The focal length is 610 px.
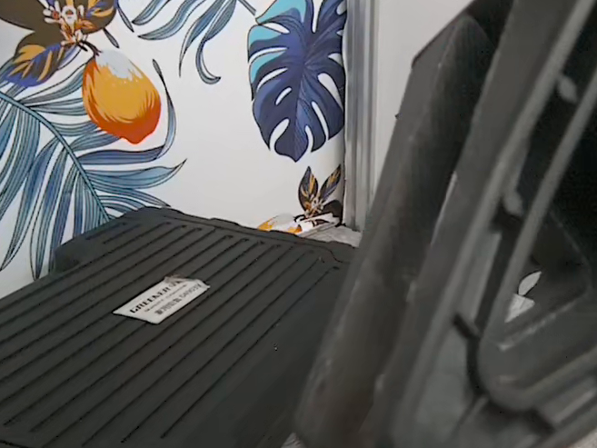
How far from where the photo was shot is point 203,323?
1.598 feet

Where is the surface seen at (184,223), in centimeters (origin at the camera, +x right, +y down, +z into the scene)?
(-10.5, 0.2, 67.9)

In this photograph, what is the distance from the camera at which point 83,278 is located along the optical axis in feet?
1.834

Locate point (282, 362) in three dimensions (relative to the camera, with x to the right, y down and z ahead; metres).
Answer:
(-0.008, 0.090, 0.438)

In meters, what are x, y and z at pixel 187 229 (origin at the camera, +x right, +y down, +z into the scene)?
(-0.098, 0.008, 0.656)

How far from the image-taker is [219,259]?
1.966 feet

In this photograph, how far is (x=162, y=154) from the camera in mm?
708

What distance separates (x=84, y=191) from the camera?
0.664 m

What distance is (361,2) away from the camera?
82.7cm

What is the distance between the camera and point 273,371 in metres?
0.427

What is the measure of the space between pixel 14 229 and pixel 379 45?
476mm

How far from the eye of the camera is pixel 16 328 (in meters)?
0.490

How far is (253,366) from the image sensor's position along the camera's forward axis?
1.425 feet
